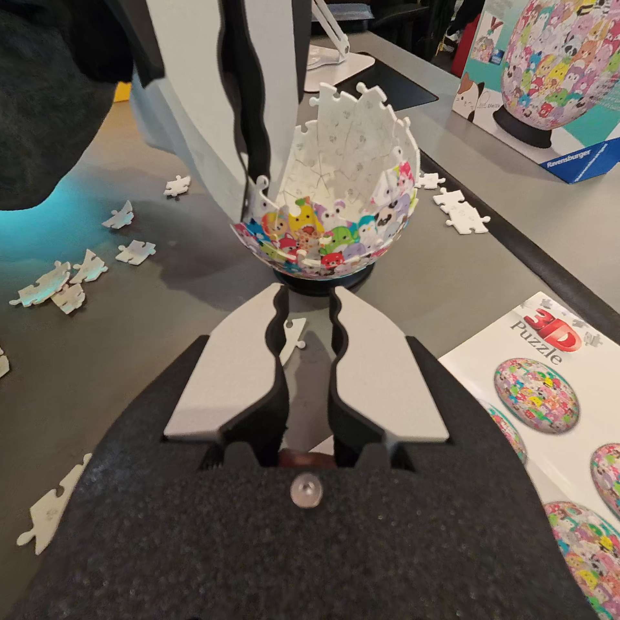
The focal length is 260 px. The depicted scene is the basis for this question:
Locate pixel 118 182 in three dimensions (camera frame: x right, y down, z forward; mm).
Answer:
(-241, -160, 327)

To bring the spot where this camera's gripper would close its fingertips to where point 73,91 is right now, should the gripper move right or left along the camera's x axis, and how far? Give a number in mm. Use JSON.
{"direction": "left", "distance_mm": 147}

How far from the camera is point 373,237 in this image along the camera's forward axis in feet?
0.473

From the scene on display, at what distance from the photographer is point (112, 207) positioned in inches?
11.78

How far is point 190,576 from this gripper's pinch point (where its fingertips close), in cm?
11.7

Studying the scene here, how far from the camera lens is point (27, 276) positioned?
0.820 ft

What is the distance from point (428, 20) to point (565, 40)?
1173mm

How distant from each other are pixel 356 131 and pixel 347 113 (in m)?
0.013

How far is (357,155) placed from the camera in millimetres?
207

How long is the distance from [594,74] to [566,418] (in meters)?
0.279

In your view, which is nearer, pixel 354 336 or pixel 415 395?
pixel 415 395

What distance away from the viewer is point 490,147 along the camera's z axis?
0.991 feet

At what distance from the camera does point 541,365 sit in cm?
16.8

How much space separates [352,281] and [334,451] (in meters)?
0.119

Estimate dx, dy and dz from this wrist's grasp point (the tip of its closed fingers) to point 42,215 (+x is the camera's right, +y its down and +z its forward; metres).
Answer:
(-0.310, -0.099, 0.158)

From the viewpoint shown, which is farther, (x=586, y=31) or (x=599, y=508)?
(x=586, y=31)

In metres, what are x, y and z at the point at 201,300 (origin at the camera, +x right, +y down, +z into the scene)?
(-0.091, -0.008, 0.219)

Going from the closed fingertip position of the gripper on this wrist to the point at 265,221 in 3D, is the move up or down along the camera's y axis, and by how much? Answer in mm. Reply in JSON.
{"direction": "up", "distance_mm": 36}

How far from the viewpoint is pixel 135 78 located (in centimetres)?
10.8

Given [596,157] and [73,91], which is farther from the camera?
[596,157]

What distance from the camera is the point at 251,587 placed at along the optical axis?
0.126 ft

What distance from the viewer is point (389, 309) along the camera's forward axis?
0.655 feet

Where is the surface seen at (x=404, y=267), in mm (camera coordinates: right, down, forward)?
(80, -36, 220)

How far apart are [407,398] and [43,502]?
21.1 cm

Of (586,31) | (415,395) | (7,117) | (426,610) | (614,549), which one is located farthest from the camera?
(586,31)

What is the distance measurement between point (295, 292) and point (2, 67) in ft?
0.678

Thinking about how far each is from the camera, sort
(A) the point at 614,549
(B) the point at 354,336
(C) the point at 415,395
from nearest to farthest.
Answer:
(C) the point at 415,395 < (B) the point at 354,336 < (A) the point at 614,549
